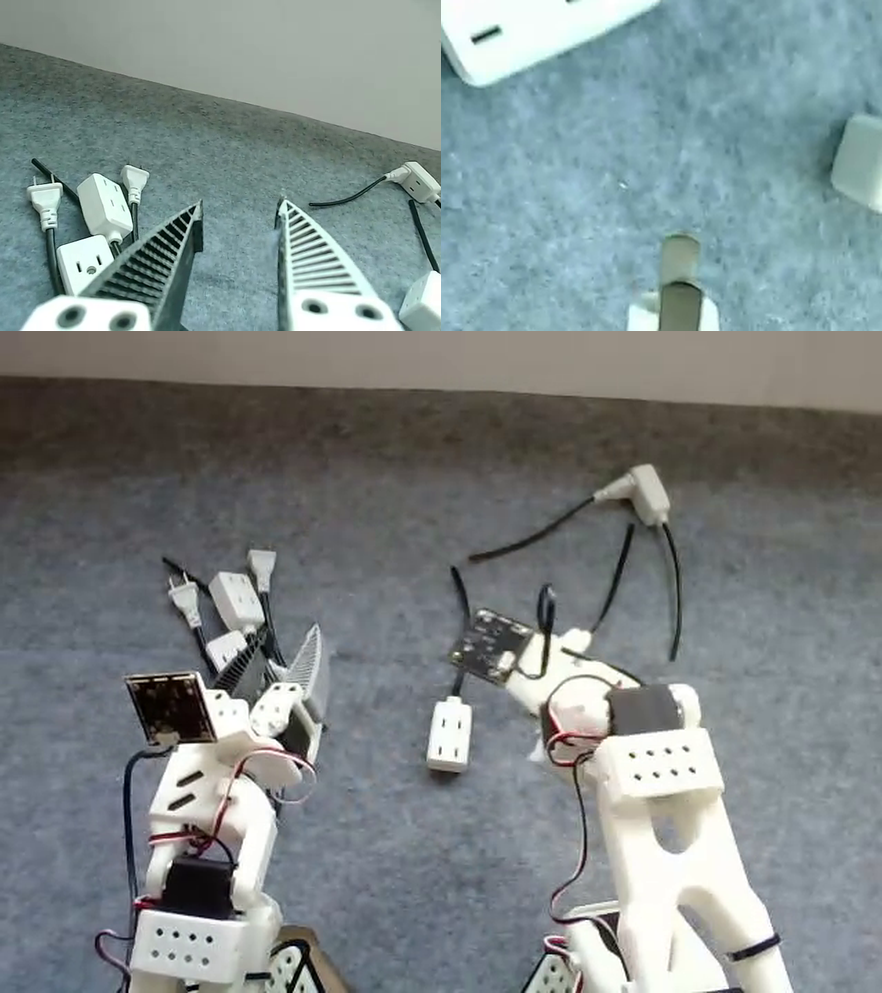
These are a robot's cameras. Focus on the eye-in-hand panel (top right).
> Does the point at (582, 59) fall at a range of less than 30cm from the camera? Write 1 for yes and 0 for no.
1
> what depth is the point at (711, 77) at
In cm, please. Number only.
17.1
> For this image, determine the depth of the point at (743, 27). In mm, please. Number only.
171
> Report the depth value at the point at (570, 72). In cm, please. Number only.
16.4
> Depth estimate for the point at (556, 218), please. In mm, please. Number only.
168
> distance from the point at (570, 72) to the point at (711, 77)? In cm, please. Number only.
3.4
